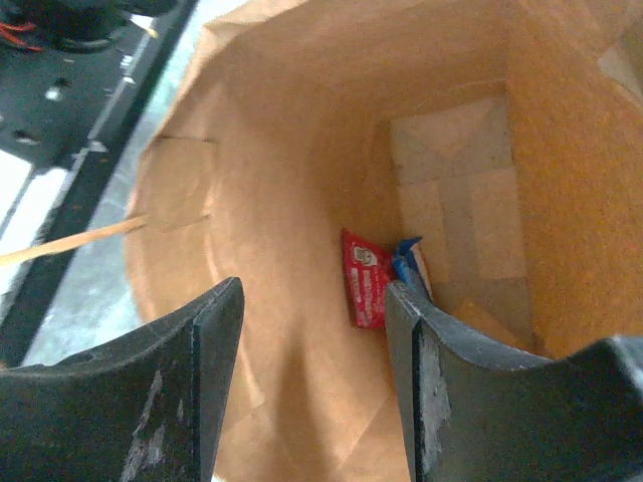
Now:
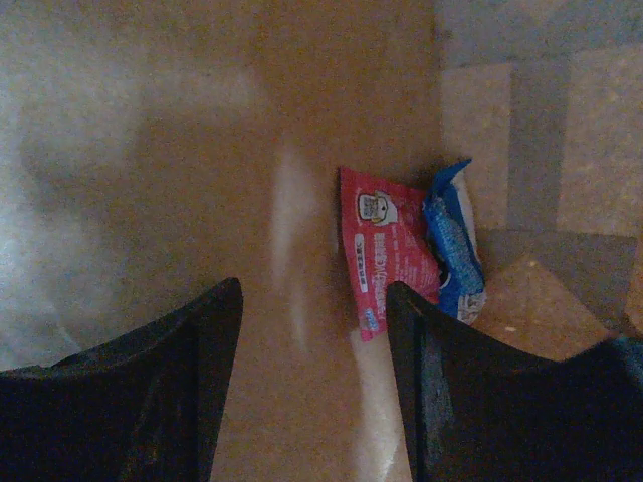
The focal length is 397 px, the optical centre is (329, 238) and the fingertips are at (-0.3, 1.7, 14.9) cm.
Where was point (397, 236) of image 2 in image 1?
[377, 273]
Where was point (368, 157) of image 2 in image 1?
[359, 228]
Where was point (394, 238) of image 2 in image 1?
[376, 274]
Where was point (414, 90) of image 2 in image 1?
[383, 196]
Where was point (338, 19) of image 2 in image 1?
[340, 153]
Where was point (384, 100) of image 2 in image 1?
[366, 199]
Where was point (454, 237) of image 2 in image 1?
[413, 279]
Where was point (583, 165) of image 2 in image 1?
[486, 235]
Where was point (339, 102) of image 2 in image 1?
[341, 197]
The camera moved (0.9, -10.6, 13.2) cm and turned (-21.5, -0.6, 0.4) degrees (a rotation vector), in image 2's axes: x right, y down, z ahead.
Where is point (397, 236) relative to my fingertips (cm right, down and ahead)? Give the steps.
Match in image 1: (377, 273)
Lens distortion: small
Without the rotation = (377, 273) rotated by (21.5, 0.6, -0.4) degrees = (383, 120)
Shift in y = 120 - 236 = -116 px
Pixels from centre = 120 - 238 = -118 px
Depth = (focal length * move down - pixels from centre * move ahead) / shift = (397 * (-10.6) - (-118) * 13.2) / (-116) = (-4208.2 - (-1557.6)) / (-116) = -2650.6 / (-116) = 22.8 cm
Right of the camera = (x - centre x) * depth / focal length = (397 - 329) * 22.8 / 397 = 3.9 cm
Down from the camera = (y - centre y) * depth / focal length = (236 - 238) * 22.8 / 397 = -0.1 cm
Offset = (right, down, depth) - fingertips = (3.9, -0.1, 22.8) - (-0.3, 1.7, 14.9) = (4.2, -1.8, 7.9) cm
Between the fingers? no
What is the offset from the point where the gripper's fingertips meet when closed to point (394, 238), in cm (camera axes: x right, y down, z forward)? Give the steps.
Match in image 1: (376, 274)
Lens distortion: small
Without the rotation = (376, 274) rotated by (21.5, 0.6, -0.4) degrees = (382, 121)
Shift in y = 121 - 238 = -117 px
Pixels from centre = 121 - 238 = -117 px
Depth = (focal length * move down - pixels from centre * move ahead) / shift = (397 * (-10.6) - (-117) * 13.2) / (-117) = (-4208.2 - (-1544.4)) / (-117) = -2663.8 / (-117) = 22.8 cm
Right of the camera = (x - centre x) * depth / focal length = (394 - 329) * 22.8 / 397 = 3.7 cm
Down from the camera = (y - centre y) * depth / focal length = (238 - 238) * 22.8 / 397 = 0.0 cm
Offset = (right, down, depth) - fingertips = (3.7, 0.0, 22.8) - (-0.3, 1.7, 14.9) = (4.0, -1.7, 7.9) cm
Between the fingers? no
